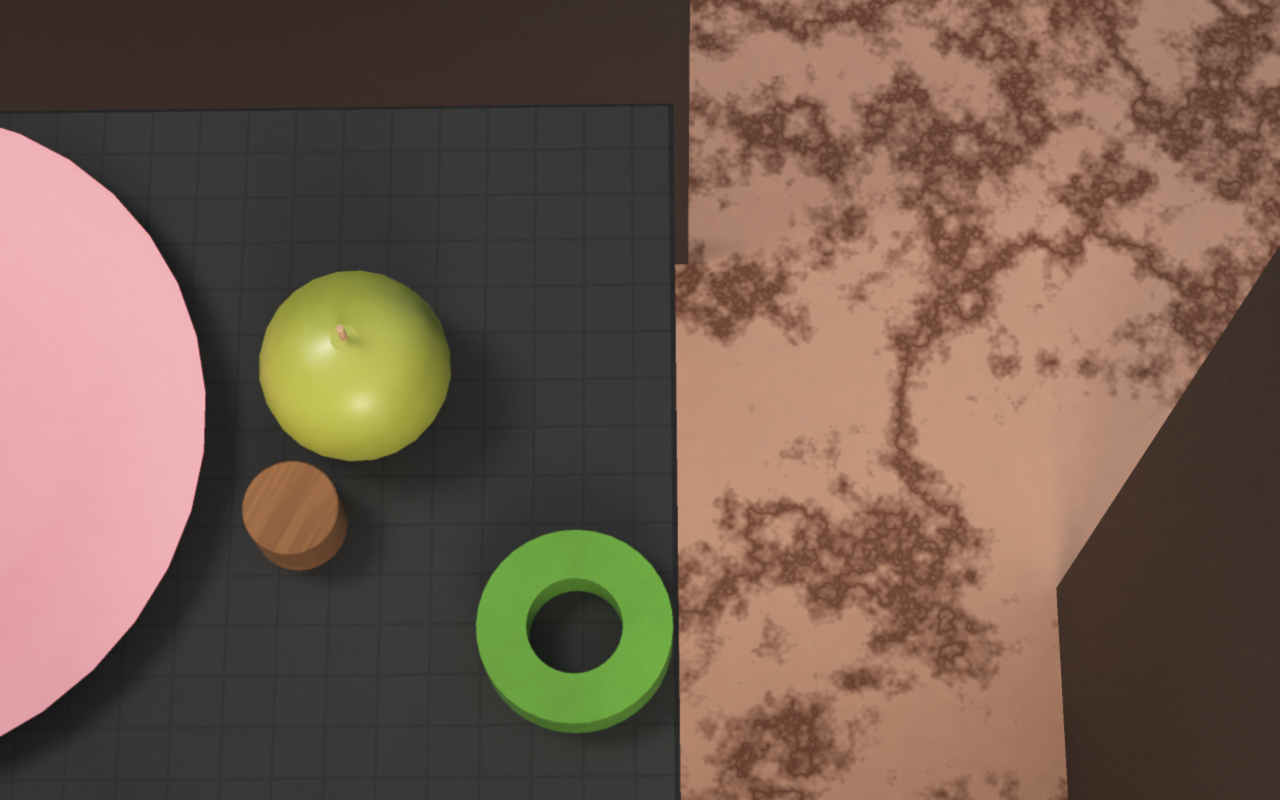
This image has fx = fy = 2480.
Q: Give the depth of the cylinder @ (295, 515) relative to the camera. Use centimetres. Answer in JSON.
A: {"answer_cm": 82.2}
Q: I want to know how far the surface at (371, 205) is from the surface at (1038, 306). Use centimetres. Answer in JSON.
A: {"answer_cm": 95.7}
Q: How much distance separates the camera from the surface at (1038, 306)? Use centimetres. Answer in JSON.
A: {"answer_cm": 175.9}
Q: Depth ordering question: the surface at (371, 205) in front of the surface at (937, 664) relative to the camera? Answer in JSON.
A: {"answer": true}
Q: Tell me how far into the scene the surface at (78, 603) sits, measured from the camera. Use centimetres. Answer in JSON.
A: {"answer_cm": 82.6}
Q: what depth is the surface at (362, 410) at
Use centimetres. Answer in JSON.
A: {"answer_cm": 80.4}
